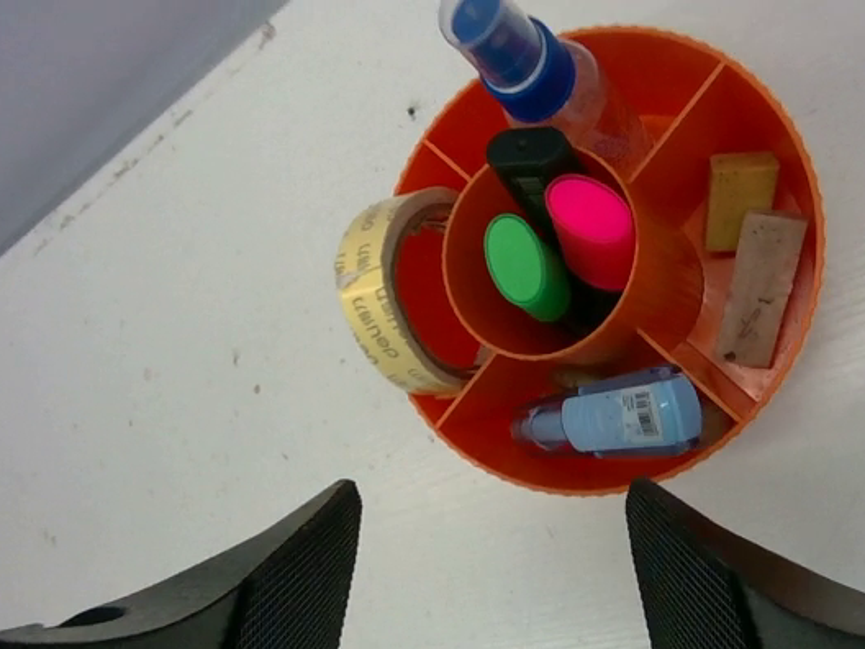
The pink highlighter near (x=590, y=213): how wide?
About 2.1 cm.
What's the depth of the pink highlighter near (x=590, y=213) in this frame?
Around 16.6 cm.
